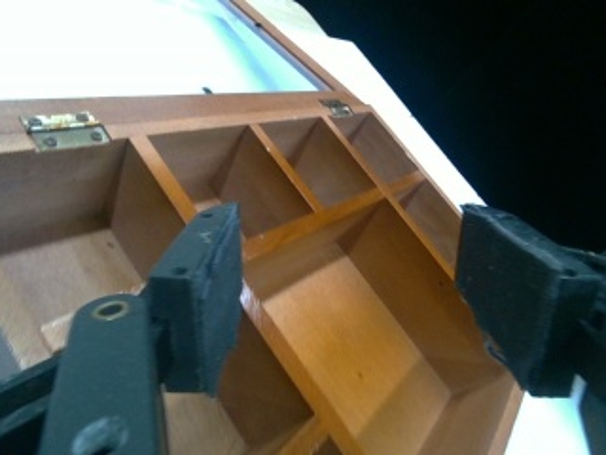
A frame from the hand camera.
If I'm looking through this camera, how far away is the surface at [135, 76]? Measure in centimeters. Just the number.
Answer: 26.2
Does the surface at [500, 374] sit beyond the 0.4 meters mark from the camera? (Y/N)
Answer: N.
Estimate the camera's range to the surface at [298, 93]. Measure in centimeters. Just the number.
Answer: 26.0
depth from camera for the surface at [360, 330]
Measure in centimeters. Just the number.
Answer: 23.6
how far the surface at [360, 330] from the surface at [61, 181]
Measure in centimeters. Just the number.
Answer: 16.7
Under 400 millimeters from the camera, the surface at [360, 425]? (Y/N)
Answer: Y.
